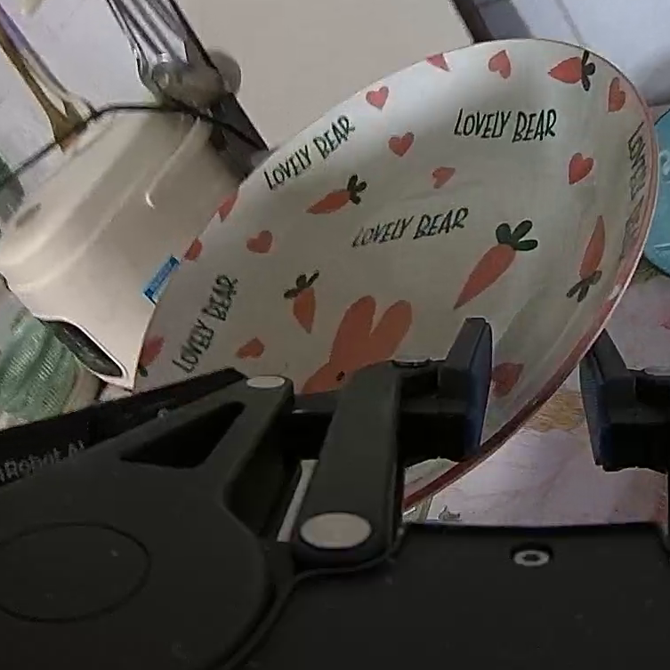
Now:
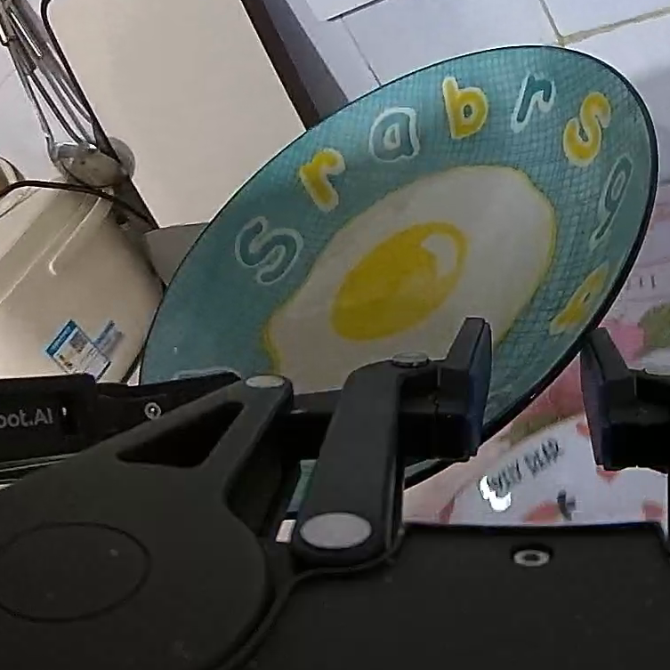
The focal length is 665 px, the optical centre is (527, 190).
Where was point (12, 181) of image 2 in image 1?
[87, 118]
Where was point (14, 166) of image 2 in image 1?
[90, 103]
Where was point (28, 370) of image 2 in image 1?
[124, 317]
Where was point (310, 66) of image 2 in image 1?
out of view
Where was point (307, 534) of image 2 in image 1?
on the gripper
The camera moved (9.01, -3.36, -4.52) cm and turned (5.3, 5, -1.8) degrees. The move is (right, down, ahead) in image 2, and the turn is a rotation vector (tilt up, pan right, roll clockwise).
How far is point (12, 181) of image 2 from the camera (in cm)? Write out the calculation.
In image 1: (87, 118)
Lens distortion: too large to triangulate
Depth by eye ≈ 72.7 cm
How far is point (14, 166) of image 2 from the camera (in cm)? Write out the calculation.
In image 1: (90, 103)
Lens distortion: too large to triangulate
Depth by eye ≈ 73.0 cm
